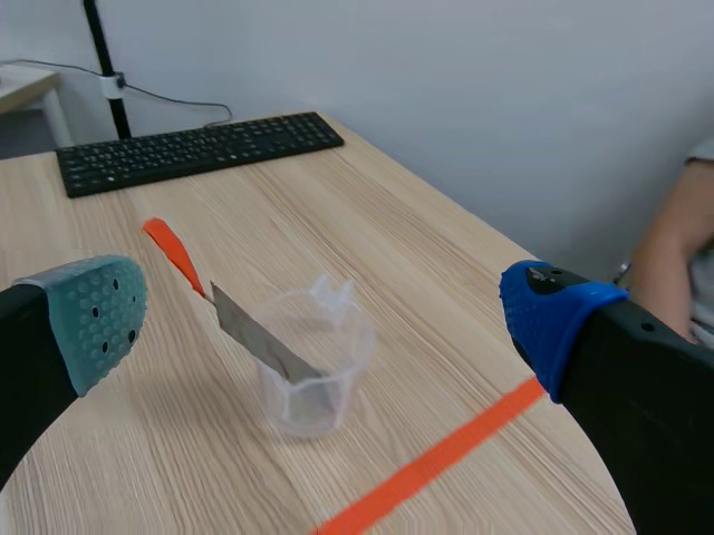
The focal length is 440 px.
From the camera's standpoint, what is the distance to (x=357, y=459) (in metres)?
0.34

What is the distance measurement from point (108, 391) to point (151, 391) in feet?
0.11

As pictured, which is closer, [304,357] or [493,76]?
[304,357]

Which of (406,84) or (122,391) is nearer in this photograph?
(122,391)

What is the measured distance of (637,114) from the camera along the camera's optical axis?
0.77 m

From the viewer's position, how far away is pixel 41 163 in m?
0.61

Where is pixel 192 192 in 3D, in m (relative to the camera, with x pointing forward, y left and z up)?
(0.593, 0.233, 0.100)

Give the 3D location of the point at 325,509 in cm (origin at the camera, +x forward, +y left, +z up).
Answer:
(30.7, 2.7, -17.4)

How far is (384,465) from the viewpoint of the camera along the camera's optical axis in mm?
336

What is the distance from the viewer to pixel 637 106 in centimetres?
75.9

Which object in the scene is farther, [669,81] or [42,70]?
[42,70]

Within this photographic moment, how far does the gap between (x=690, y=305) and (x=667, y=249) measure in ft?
0.32

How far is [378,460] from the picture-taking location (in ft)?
1.11

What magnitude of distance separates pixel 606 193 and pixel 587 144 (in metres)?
0.12

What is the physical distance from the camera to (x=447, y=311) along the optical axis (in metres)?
0.47

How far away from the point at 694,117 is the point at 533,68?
0.977 ft

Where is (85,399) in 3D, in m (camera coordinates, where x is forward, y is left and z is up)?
(0.352, 0.227, -0.110)

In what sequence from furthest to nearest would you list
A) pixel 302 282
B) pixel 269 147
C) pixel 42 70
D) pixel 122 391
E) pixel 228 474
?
pixel 42 70 → pixel 269 147 → pixel 302 282 → pixel 122 391 → pixel 228 474

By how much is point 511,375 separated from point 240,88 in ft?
2.37

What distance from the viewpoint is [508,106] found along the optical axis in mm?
793

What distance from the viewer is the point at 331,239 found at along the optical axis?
0.55 meters

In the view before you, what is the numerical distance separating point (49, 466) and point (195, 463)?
0.10 m

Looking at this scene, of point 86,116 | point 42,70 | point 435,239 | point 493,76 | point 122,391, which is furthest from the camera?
point 86,116
